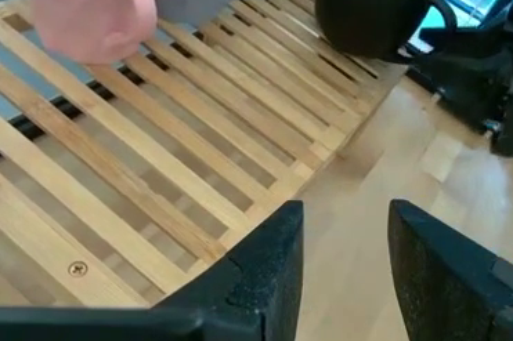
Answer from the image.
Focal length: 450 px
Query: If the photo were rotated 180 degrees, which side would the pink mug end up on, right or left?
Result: right
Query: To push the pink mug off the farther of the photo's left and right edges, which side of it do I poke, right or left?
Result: left
